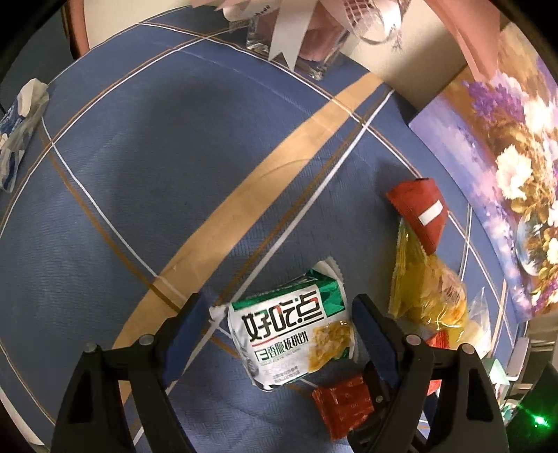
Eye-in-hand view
additional distance point <279, 165> beyond the green-and-white biscuit pack at <289, 331> - 0.050 meters
measured distance the green-and-white biscuit pack at <289, 331> to point <367, 157> - 0.164 meters
which nearer the blue plaid tablecloth at <140, 174> or point <367, 157> - the blue plaid tablecloth at <140, 174>
direct distance the blue plaid tablecloth at <140, 174>–the red foil pack at <344, 408> - 0.220 meters
depth separation point <288, 370> to point <205, 156> - 0.042 meters
